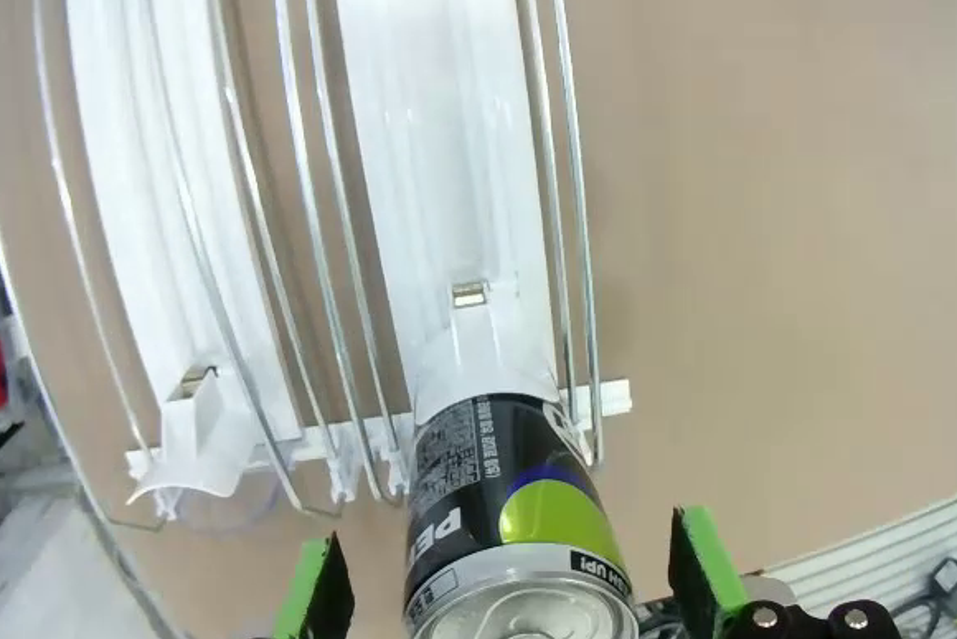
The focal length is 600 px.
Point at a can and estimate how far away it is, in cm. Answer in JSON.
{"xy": [518, 616], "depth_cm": 11.2}
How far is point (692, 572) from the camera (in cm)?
11.9
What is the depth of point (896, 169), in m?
0.233
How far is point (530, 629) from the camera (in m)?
0.113
